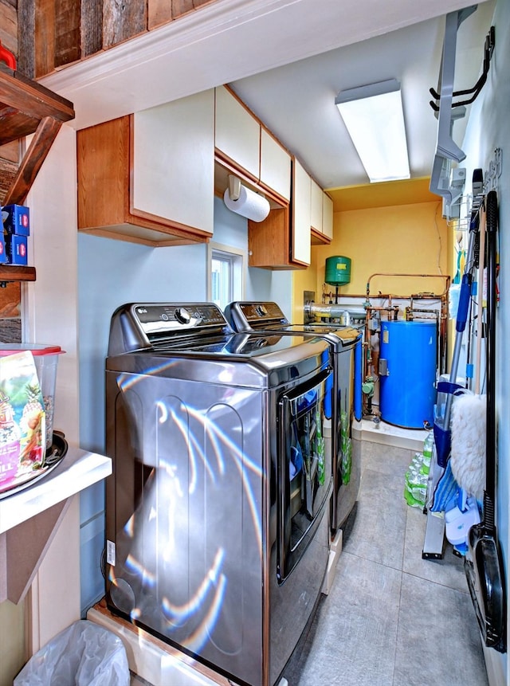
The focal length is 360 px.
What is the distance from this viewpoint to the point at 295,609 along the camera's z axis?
129 cm

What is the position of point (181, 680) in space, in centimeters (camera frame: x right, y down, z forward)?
(-25, 112, 121)

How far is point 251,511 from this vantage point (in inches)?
42.8

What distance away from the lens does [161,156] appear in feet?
4.58

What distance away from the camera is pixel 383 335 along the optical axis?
413cm

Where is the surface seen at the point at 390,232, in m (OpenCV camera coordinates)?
(1.64, -1.34, 4.39)

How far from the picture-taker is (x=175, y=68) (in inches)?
36.4

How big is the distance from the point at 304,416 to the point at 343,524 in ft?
4.54

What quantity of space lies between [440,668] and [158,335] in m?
1.73

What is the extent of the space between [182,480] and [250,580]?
1.19ft

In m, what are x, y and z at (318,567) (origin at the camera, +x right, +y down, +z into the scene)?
(0.27, 0.96, 1.55)

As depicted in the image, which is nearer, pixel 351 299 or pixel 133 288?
pixel 133 288

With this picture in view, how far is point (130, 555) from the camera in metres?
1.36

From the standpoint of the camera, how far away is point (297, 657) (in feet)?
4.82

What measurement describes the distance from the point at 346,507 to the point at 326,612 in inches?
21.8

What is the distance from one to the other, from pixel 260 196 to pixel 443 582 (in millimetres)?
2457

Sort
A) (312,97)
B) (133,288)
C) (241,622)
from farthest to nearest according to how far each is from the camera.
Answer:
(312,97) → (133,288) → (241,622)

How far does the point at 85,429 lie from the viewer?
1.48 meters

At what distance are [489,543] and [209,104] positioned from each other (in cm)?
214

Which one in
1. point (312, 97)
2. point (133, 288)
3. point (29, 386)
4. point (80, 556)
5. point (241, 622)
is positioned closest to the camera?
point (29, 386)

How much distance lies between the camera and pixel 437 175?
219 cm

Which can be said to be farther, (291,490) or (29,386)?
(291,490)
